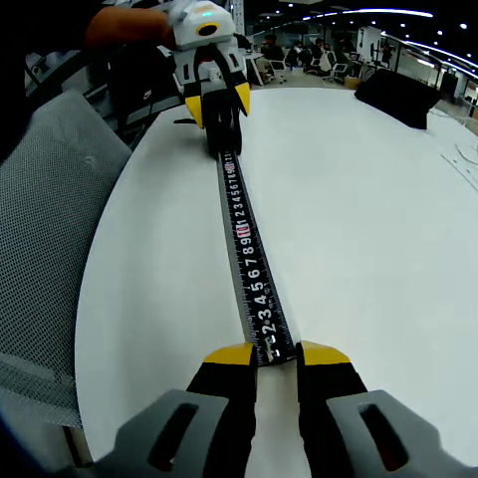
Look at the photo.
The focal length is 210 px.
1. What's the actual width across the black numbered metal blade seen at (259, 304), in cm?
3
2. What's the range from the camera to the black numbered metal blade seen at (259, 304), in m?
0.13
